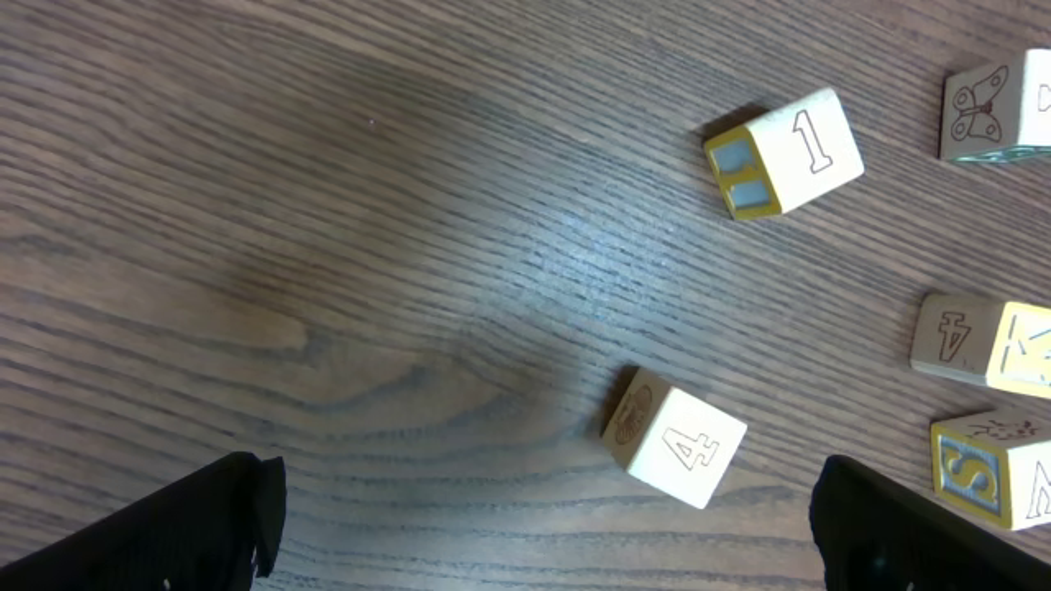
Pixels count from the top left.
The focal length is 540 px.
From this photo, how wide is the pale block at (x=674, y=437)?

1.5 inches

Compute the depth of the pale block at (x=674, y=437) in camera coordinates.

6.4 inches

